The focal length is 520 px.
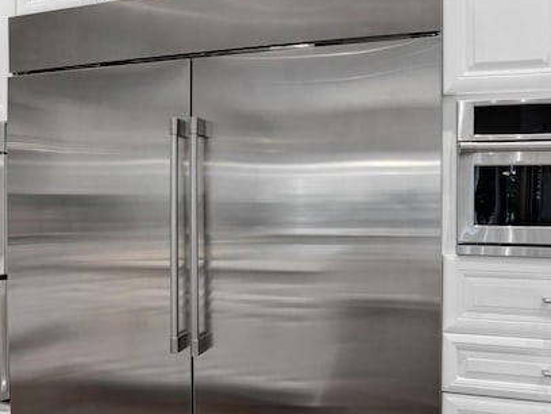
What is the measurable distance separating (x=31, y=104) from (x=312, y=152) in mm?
1089

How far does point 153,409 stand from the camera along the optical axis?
177cm

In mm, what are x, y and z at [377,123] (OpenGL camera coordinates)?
(296, 240, -1476)

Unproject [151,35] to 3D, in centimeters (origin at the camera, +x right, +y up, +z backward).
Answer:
(-41, 57, -175)

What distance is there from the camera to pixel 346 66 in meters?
1.51

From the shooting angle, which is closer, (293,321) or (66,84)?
(293,321)

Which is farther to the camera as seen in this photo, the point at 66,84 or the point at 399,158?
the point at 66,84

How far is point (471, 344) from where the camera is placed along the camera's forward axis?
56.9 inches

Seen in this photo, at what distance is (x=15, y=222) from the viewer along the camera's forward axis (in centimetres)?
197

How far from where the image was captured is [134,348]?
1.79m

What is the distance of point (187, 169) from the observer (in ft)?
5.42

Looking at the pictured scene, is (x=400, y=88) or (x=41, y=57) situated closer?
(x=400, y=88)

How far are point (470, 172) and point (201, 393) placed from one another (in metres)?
1.09

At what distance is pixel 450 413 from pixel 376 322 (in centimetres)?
34

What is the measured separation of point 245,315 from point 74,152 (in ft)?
2.74

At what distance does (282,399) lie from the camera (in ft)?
5.24

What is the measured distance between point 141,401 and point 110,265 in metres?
0.47

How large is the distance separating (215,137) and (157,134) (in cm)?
21

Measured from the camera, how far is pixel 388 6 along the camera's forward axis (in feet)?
4.83

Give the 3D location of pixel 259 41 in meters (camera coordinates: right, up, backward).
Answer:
(-0.05, 0.51, -1.61)

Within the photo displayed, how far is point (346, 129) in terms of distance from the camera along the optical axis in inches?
59.2
